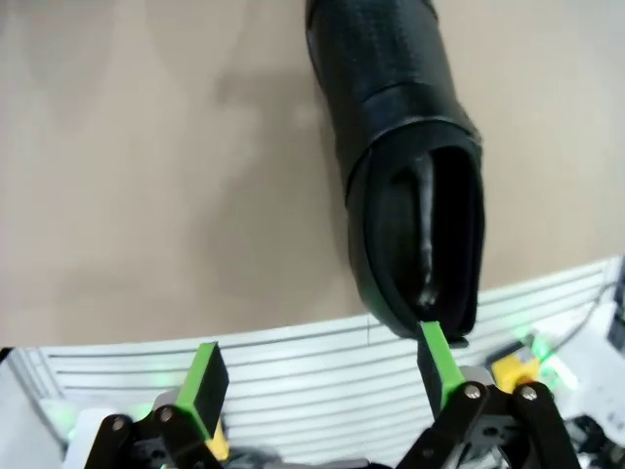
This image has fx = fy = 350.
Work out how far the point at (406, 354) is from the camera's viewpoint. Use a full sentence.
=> Measured from the camera, the point at (406, 354) is 47.9 cm away.
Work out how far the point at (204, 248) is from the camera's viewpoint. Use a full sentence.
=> Measured from the camera, the point at (204, 248) is 23.9 cm away.
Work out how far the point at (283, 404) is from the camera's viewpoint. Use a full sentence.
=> Measured from the camera, the point at (283, 404) is 47.7 cm away.
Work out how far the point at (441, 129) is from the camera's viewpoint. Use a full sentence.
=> Measured from the camera, the point at (441, 129) is 14.1 cm away.
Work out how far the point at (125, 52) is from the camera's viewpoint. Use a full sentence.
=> Measured from the camera, the point at (125, 52) is 18.5 cm away.
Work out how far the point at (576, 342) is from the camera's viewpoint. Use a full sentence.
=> Measured from the camera, the point at (576, 342) is 48.5 cm away.
